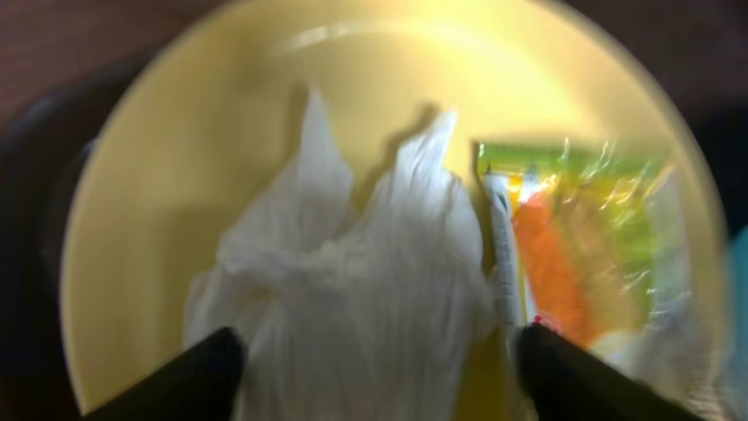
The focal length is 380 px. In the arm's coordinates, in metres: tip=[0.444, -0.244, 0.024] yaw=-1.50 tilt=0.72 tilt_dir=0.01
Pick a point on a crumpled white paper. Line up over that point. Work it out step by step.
Crumpled white paper: at (351, 281)
Where the gripper would land: (372, 344)
Offset right in the picture: about -0.006 m
Offset up in the picture: about 0.015 m
Picture right, in the arm's axes = (cos(yaw), sin(yaw)) = (cos(-1.50), sin(-1.50)) = (0.071, -0.997)
Picture up, in the arm's axes = (-sin(yaw), cos(yaw)) = (0.997, 0.071)
Move = offset right * picture right + offset up * picture up = -0.006 * (0.071, -0.997) + 0.015 * (0.997, 0.071) = (0.015, 0.007) m
Goal = tip + move = (0.444, -0.244) + (0.015, 0.007) = (0.459, -0.237) m
Length of the move = sqrt(0.015^2 + 0.007^2) = 0.017 m
Lined up before moving (within 0.02 m)? 0.017 < 0.02, so yes
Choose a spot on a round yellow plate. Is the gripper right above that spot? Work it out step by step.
Round yellow plate: at (175, 152)
Where the gripper would land: (372, 344)
Offset right in the picture: about -0.062 m
Offset up in the picture: about 0.056 m
Picture right, in the arm's axes = (cos(yaw), sin(yaw)) = (cos(-1.50), sin(-1.50)) = (0.071, -0.997)
Picture up, in the arm's axes = (-sin(yaw), cos(yaw)) = (0.997, 0.071)
Move = offset right * picture right + offset up * picture up = -0.062 * (0.071, -0.997) + 0.056 * (0.997, 0.071) = (0.051, 0.066) m
Goal = tip + move = (0.444, -0.244) + (0.051, 0.066) = (0.495, -0.178) m
Length of the move = sqrt(0.051^2 + 0.066^2) = 0.083 m
Lined up (within 0.02 m)? 0.083 >= 0.02, so no
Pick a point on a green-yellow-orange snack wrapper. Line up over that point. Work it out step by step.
Green-yellow-orange snack wrapper: at (573, 246)
Where the gripper would land: (372, 344)
Offset right in the picture: about 0.063 m
Offset up in the picture: about 0.029 m
Picture right, in the arm's axes = (cos(yaw), sin(yaw)) = (cos(-1.50), sin(-1.50)) = (0.071, -0.997)
Picture up, in the arm's axes = (-sin(yaw), cos(yaw)) = (0.997, 0.071)
Move = offset right * picture right + offset up * picture up = 0.063 * (0.071, -0.997) + 0.029 * (0.997, 0.071) = (0.033, -0.061) m
Goal = tip + move = (0.444, -0.244) + (0.033, -0.061) = (0.477, -0.305) m
Length of the move = sqrt(0.033^2 + (-0.061)^2) = 0.069 m
Lined up before moving (within 0.02 m)? 0.069 >= 0.02, so no
